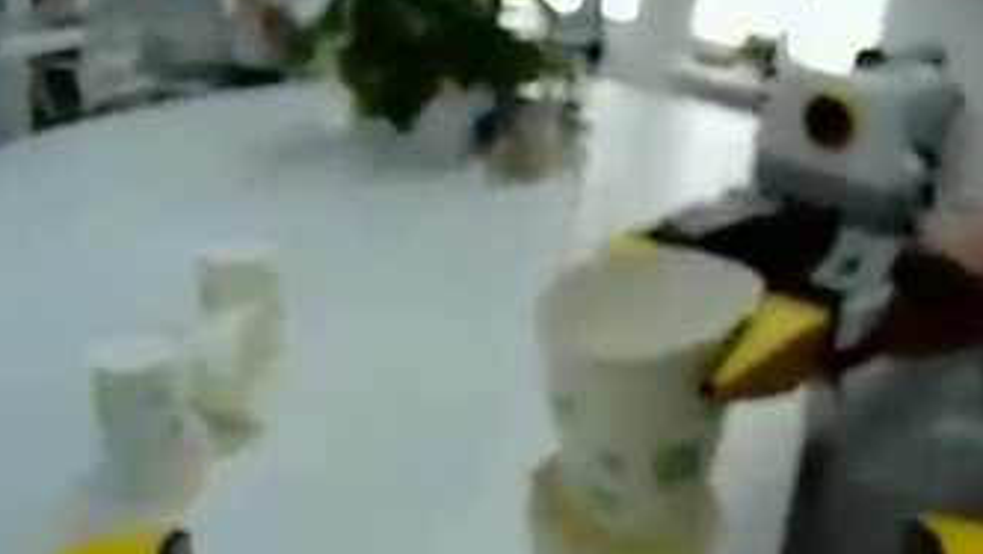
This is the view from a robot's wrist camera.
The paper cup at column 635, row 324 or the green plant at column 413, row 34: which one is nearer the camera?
I'd say the paper cup.

